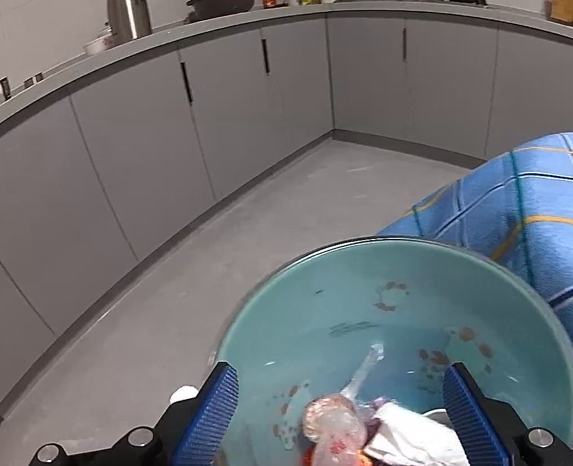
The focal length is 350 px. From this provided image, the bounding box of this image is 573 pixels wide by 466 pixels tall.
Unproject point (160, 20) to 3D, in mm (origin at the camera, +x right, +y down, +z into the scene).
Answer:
(-658, -1063, 1427)

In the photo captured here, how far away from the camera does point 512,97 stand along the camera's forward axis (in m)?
1.152

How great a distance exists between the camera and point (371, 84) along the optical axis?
5.136 ft

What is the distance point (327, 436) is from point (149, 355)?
858 millimetres

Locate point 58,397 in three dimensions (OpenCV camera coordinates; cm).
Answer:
(-75.3, 47.4, 84.6)

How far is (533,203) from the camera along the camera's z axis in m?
0.242

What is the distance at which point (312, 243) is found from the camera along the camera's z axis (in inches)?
48.62

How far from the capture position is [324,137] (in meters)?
1.868

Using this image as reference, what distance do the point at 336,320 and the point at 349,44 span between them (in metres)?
1.598

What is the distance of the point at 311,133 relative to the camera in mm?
1722

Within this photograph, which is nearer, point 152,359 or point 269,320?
point 269,320

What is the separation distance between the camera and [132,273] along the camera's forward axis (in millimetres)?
1166

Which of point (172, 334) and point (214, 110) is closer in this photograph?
point (172, 334)

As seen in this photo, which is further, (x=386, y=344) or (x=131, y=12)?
(x=131, y=12)

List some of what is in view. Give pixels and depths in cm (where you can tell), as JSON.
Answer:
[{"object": "teal bowl", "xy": [338, 276], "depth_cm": 26.6}, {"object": "clear crinkled wrapper", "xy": [332, 450]}, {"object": "crumpled white tissue", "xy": [418, 447], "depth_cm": 22.3}]

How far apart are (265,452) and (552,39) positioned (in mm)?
1524

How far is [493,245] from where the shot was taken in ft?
0.896

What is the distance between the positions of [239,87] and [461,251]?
1.238 metres
